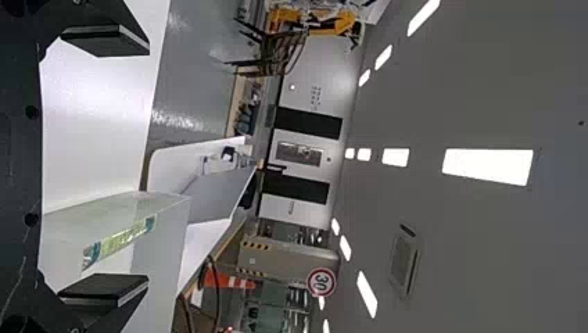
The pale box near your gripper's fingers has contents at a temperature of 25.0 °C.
Question: Depth estimate for the point at pixel (160, 239), please. (Unit: cm)
Answer: 53 cm

Question: Between the point at pixel (160, 239) and point (280, 188), how far is it? (Unit: cm)
Answer: 708 cm

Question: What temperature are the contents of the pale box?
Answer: 25.0 °C

Question: Say the depth of point (535, 136). (Unit: cm)
Answer: 197 cm

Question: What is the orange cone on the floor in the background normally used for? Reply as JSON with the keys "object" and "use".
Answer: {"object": "orange cone", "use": "warning people of a hazard or marking off an area"}

Question: Can you tell if point (54, 106) is closer to the camera than point (490, 261)?
Answer: Yep

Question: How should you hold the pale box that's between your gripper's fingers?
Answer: Gently but securely, without crushing it.

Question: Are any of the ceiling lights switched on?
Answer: Yes, several of the ceiling lights are on.

